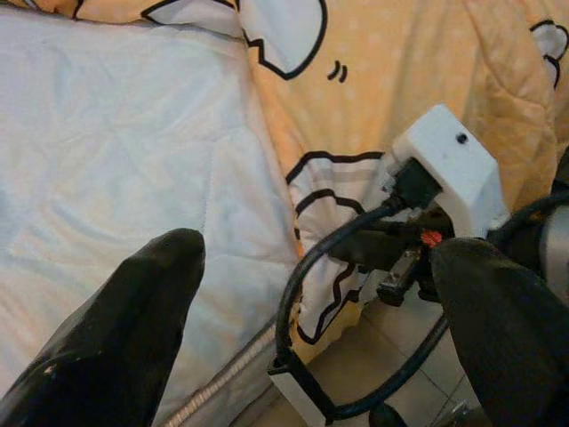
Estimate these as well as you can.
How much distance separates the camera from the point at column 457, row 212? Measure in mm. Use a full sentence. The point at column 457, row 212 lies at roughly 175 mm from the camera.
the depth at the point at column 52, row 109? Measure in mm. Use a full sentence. The estimated depth of the point at column 52, row 109 from the camera is 271 mm.
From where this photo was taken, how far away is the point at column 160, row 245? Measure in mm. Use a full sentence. From where the picture was taken, the point at column 160, row 245 is about 86 mm away.
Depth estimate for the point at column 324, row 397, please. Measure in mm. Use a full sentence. The estimated depth of the point at column 324, row 397 from the camera is 160 mm.
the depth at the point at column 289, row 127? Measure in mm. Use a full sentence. In this image, the depth of the point at column 289, row 127 is roughly 262 mm.
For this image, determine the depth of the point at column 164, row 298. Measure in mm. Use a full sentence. The range from the camera to the point at column 164, row 298 is 75 mm.
